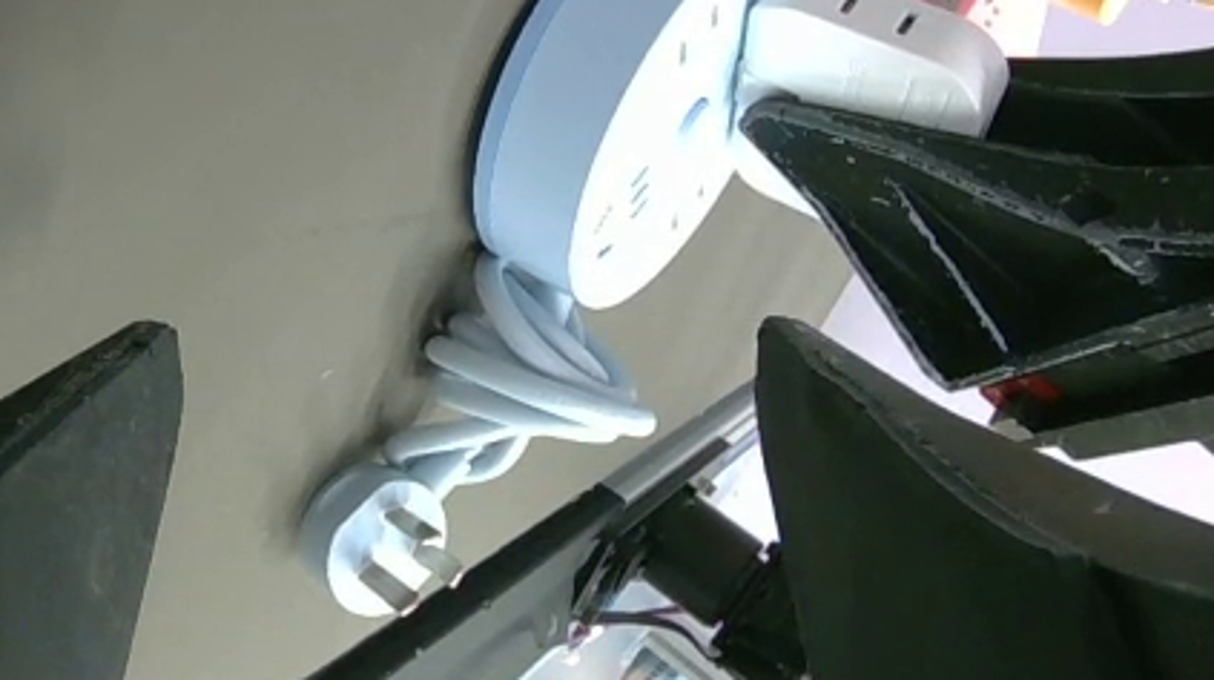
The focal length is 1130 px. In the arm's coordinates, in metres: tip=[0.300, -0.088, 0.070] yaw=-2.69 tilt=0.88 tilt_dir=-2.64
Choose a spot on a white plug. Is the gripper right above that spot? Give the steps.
White plug: pixel (839, 41)
Spot straight below the gripper: (176, 150)
Gap right in the image ≈ 0.132 m
Gap up in the image ≈ -0.035 m, after correcting for the viewing angle (in raw pixels, the point is above the landing spot)
Image right, in the arm's axes = (cos(yaw), sin(yaw)) = (cos(-2.69), sin(-2.69)) = (-0.900, -0.436)
Image up, in the arm's axes = (-sin(yaw), cos(yaw)) = (0.436, -0.900)
Move = gap right × image right + gap up × image up = 0.132 × (-0.900, -0.436) + (-0.035) × (0.436, -0.900) = (-0.134, -0.026) m
Goal = tip + move = (0.300, -0.088) + (-0.134, -0.026) = (0.166, -0.114) m
Length of the move = √((-0.134)² + (-0.026)²) = 0.136 m
Lined up (within 0.02 m)? 0.136 ≥ 0.02, so no
